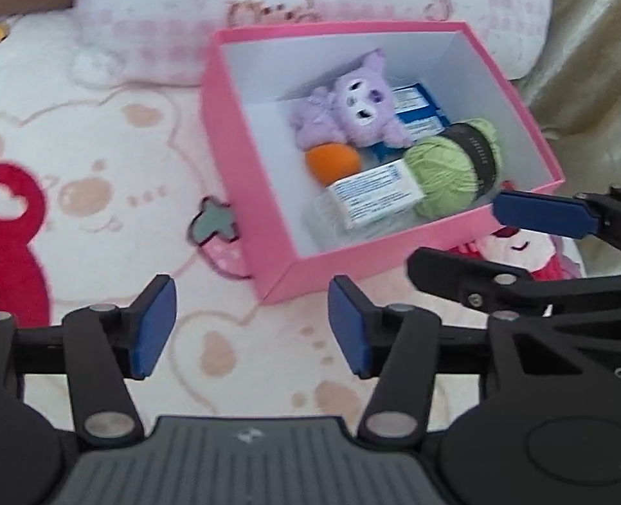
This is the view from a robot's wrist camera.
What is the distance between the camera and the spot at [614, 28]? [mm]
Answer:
~630 millimetres
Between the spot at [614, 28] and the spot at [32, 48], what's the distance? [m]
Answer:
~0.86 metres
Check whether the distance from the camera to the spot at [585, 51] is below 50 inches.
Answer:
Yes
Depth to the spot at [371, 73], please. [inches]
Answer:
~17 inches
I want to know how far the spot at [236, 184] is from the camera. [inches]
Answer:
~14 inches
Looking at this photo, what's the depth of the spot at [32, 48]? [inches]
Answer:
~15 inches
